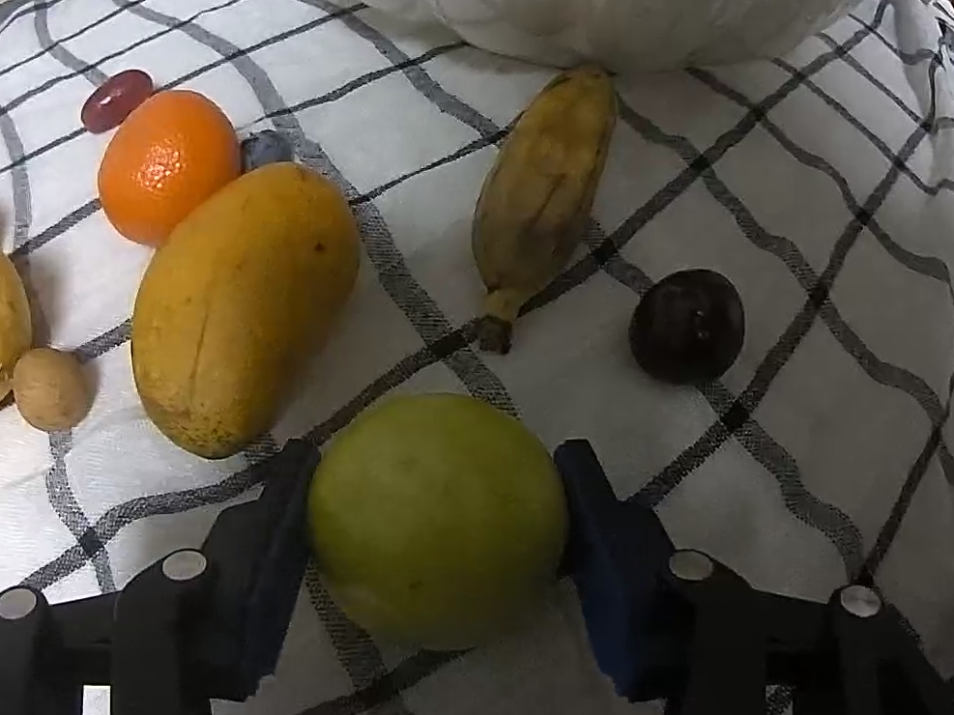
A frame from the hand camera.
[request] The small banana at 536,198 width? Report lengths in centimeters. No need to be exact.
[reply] I'd put it at 3 cm.
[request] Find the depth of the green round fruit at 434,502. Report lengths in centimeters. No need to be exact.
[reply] Somewhere near 9 cm.
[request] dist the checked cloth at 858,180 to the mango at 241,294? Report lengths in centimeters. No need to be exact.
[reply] It's about 22 cm.
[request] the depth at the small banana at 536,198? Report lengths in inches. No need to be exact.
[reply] It's 6 in away.
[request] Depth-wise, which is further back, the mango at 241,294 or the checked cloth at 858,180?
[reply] The checked cloth is the more distant one.
